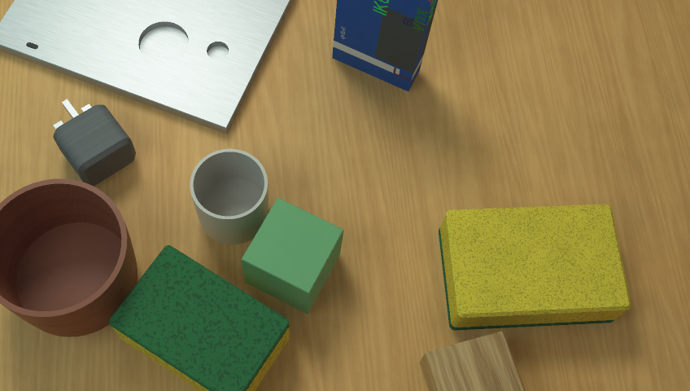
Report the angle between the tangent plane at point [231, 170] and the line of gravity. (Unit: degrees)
1
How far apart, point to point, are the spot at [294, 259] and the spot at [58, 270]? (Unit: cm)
15.5
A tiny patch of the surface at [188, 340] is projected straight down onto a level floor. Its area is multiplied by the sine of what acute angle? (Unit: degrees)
90
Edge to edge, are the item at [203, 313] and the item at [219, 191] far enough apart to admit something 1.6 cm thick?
Yes
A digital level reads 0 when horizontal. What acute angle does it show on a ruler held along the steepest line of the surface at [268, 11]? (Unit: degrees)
0
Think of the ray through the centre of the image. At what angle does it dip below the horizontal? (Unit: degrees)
66
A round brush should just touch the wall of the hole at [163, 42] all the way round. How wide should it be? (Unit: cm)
3.6
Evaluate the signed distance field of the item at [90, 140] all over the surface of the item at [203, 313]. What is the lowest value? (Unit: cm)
7.7
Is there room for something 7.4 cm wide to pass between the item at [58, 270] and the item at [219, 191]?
No
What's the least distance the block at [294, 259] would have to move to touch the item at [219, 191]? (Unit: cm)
0.7
